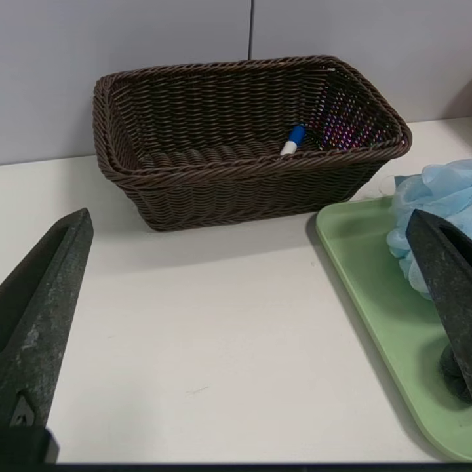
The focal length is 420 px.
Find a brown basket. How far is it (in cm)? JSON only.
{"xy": [193, 122], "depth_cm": 52.3}
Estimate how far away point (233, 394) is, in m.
0.322
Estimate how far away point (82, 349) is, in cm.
35.0
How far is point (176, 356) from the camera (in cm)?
34.4
